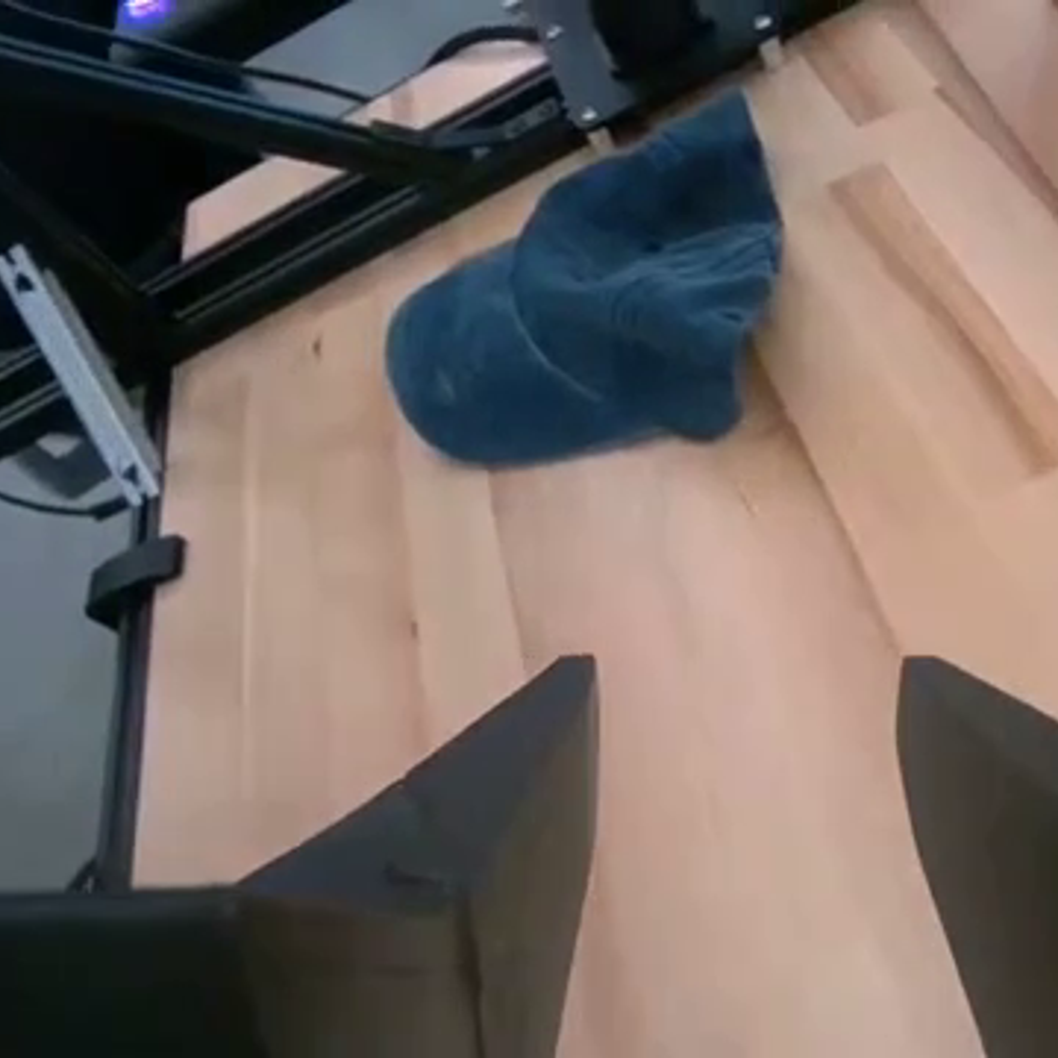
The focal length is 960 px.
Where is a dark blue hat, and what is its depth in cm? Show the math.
Pixel: (568, 348)
Edges: (413, 424), (776, 238)
Apparent size = sqrt((776 - 413)^2 + (424 - 238)^2) = 408 px
True size ≈ 18.8 cm
Depth = focal length * true size / apparent size = 960 * 18.8 / 408 = 44.2 cm
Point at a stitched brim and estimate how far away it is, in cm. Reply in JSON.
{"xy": [489, 401], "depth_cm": 43.1}
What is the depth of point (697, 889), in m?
0.315
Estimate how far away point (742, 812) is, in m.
0.323
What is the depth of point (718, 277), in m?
0.394
